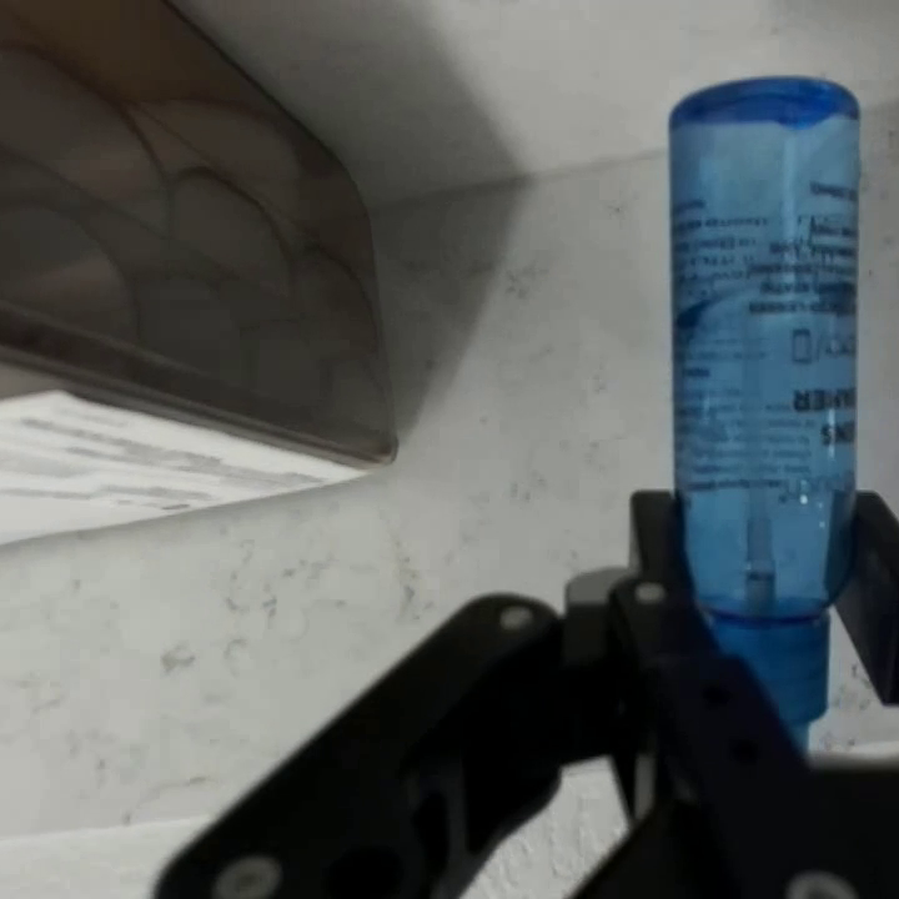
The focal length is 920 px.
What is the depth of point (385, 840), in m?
0.08
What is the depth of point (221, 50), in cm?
17.6
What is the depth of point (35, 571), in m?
0.26
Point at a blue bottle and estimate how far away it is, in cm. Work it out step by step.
Position in the image: (763, 350)
Opposite edges: (673, 412), (855, 412)
Apparent size = 855 - 673 = 182 px
Real size ~ 3.0 cm
Depth = focal length * real size / apparent size = 920 * 3.0 / 182 = 15.2 cm
